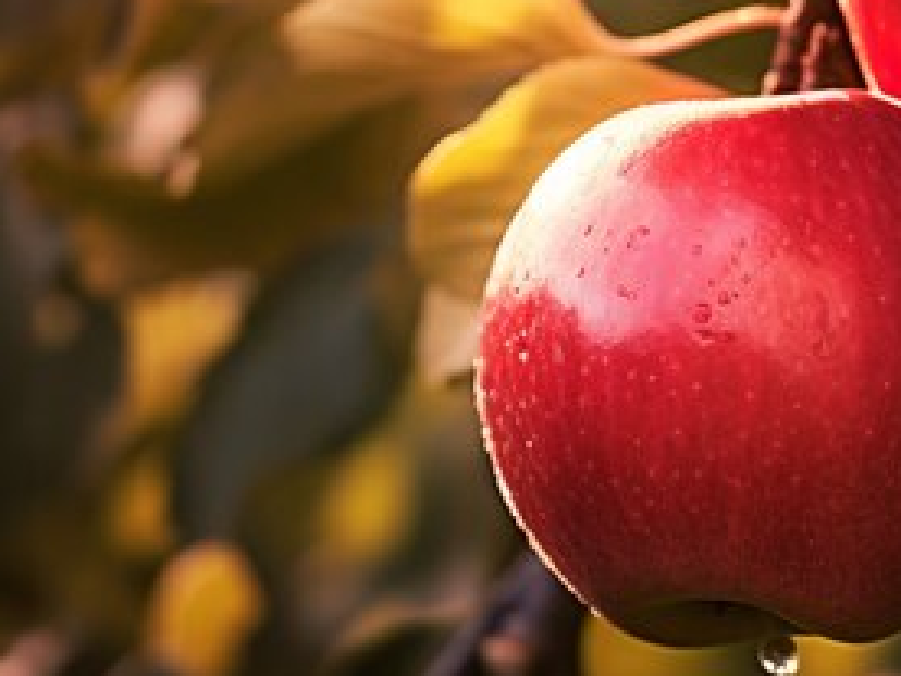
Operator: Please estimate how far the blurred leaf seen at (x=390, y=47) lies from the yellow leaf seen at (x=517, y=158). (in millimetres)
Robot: 62
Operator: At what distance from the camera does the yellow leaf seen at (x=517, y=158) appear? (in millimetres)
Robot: 544
